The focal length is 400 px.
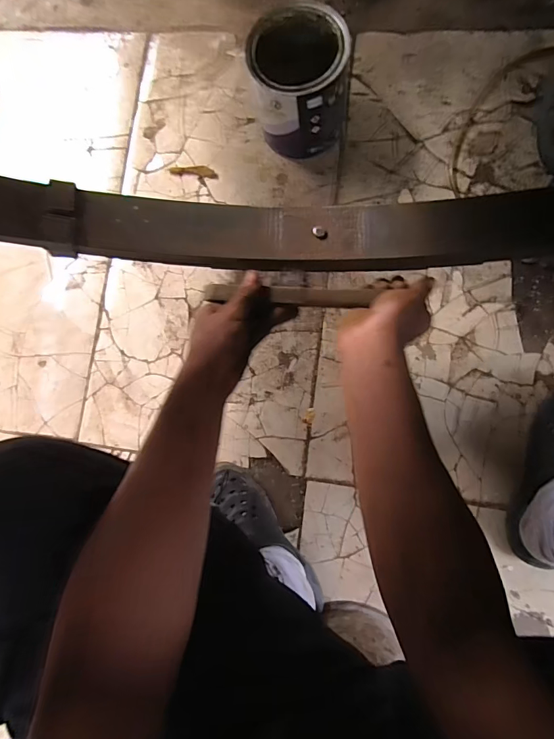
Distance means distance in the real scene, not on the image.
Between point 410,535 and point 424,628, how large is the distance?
2.53 inches

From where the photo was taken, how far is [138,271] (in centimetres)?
72.3

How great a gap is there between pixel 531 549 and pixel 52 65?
1.101 metres

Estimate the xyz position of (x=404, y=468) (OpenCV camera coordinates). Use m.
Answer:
(0.110, 0.086, 0.350)

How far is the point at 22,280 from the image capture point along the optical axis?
74.4 centimetres

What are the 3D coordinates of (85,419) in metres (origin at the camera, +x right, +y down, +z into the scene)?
(-0.332, 0.086, 0.707)

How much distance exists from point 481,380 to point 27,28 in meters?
1.034

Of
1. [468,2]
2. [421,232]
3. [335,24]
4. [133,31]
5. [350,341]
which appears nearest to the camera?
[350,341]

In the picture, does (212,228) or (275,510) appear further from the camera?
(275,510)

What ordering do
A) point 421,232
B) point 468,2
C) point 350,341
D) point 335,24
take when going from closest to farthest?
1. point 350,341
2. point 421,232
3. point 335,24
4. point 468,2

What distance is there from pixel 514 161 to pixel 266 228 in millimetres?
488

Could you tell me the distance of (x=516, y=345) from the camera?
0.636 meters

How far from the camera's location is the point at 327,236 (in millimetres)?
437

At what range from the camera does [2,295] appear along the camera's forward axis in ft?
2.444

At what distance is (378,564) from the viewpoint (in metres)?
0.352

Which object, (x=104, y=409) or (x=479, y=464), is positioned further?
(x=104, y=409)

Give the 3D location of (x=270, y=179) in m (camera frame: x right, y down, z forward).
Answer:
(-0.012, -0.330, 0.696)

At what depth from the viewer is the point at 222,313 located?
40.9cm

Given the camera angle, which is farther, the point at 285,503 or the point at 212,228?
the point at 285,503

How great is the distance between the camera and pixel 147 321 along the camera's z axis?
2.344 ft

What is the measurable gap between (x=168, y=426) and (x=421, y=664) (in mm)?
265

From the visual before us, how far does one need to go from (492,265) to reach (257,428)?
468 mm

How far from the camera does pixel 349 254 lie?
1.451 feet
